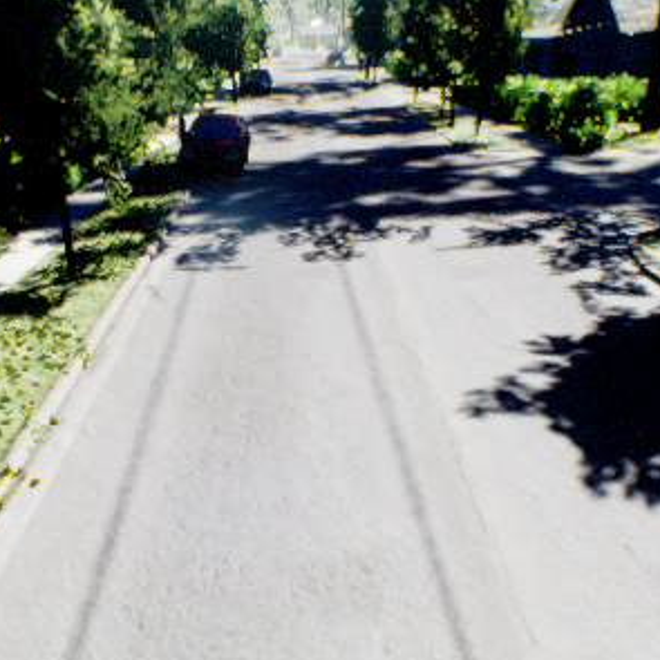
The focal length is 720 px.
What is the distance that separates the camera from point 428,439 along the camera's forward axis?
7.67 meters

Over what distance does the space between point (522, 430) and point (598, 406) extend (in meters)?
1.15

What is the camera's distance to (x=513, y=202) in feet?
60.0

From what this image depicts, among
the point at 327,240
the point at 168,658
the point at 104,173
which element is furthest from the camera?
the point at 327,240

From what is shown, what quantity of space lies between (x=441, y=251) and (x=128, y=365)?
7245mm

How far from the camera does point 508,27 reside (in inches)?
1075

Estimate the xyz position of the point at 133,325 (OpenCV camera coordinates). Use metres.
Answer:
(-3.00, -0.07, 10.49)

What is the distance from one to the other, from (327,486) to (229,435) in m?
1.38

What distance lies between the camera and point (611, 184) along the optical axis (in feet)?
66.4

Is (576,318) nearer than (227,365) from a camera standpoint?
No

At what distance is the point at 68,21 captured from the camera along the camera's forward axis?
33.3 feet

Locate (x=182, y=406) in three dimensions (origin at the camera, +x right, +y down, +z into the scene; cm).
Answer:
(-176, 89, 818)

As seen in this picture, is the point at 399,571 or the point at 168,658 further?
the point at 399,571

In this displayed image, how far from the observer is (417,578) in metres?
5.68

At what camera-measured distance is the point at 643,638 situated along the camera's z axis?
17.2ft

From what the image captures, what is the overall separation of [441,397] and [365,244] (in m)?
6.62

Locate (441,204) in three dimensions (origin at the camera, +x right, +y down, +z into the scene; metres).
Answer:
(2.60, -3.04, 18.09)

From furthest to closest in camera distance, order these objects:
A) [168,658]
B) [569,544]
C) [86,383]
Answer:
[86,383] > [569,544] > [168,658]

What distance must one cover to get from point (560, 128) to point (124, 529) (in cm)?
2448

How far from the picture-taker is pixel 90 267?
12.8 m

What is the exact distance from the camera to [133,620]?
16.7ft

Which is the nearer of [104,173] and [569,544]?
[569,544]

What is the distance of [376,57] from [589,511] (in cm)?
5496
